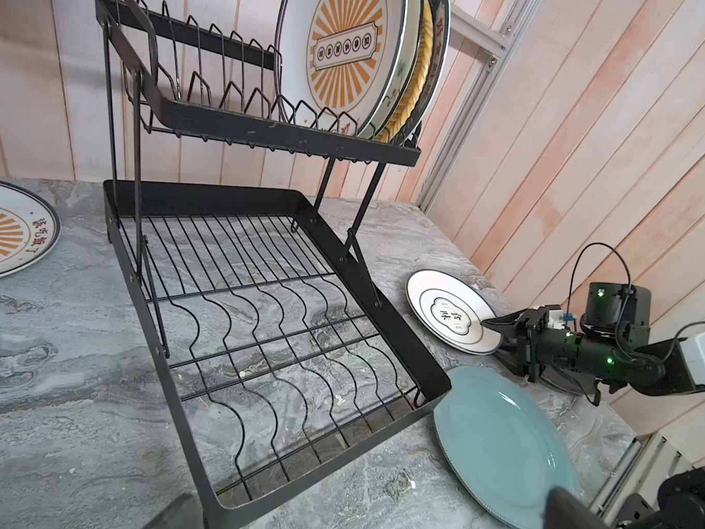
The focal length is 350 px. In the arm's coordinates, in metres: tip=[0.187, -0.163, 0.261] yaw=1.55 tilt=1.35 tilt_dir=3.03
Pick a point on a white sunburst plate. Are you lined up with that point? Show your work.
White sunburst plate: at (348, 35)
Spot straight below the gripper: below the picture
Error right in the picture ≈ -0.041 m
Error up in the picture ≈ 0.406 m
Picture right, in the arm's axes = (cos(yaw), sin(yaw)) = (cos(1.55), sin(1.55)) = (0.021, 1.000)
Picture up, in the arm's axes = (-sin(yaw), cos(yaw)) = (-1.000, 0.021)
Move = error right × picture right + error up × picture up = -0.041 × (0.021, 1.000) + 0.406 × (-1.000, 0.021) = (-0.407, -0.032) m
New position = tip + move = (0.187, -0.163) + (-0.407, -0.032) = (-0.220, -0.195) m
Length of the move = √((-0.407)² + (-0.032)²) = 0.408 m
Lined up (within 0.02 m)? 0.408 ≥ 0.02, so no
